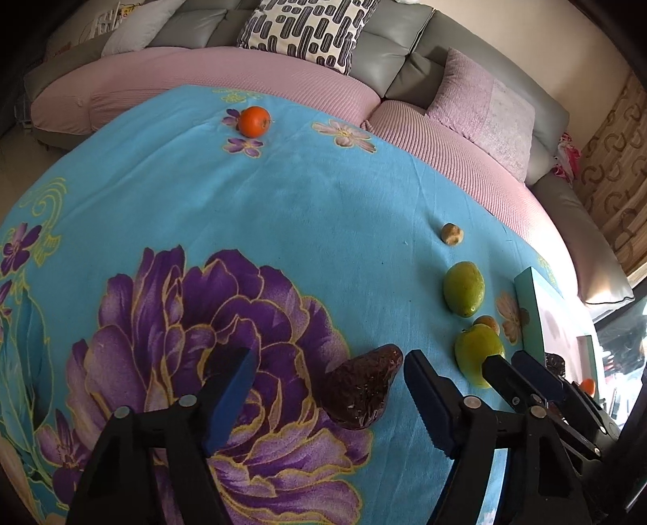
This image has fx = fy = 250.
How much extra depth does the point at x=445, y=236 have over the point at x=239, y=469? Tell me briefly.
Roughly 14.2 centimetres.

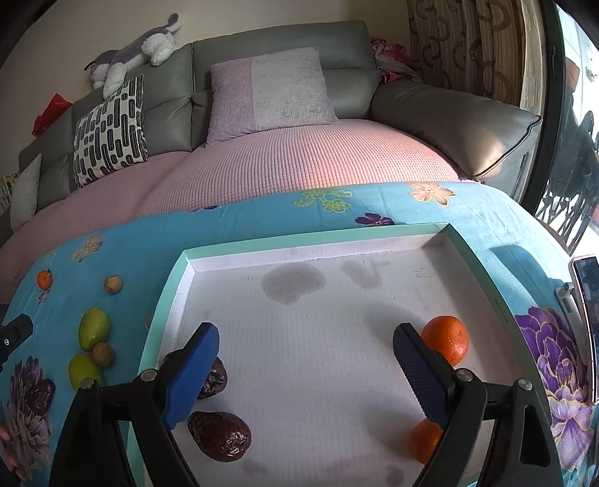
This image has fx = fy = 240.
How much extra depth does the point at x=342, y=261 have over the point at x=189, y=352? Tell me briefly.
Roughly 15.9 centimetres.

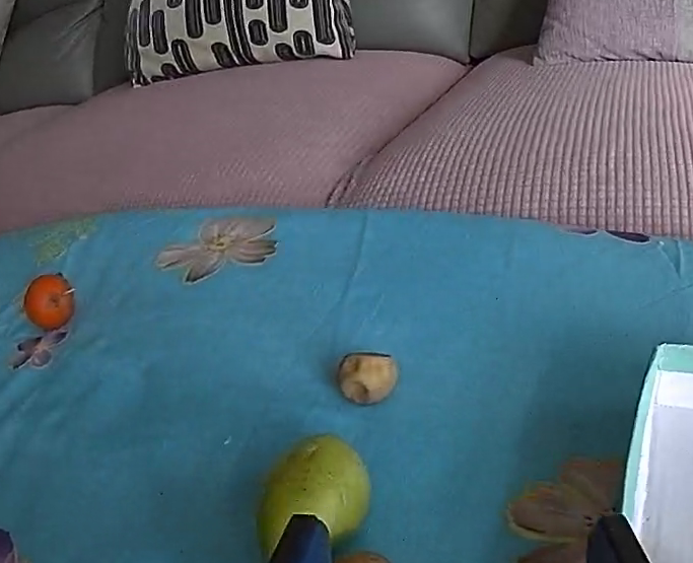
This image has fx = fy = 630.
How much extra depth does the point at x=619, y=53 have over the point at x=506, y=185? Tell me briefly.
Roughly 19.2 centimetres.

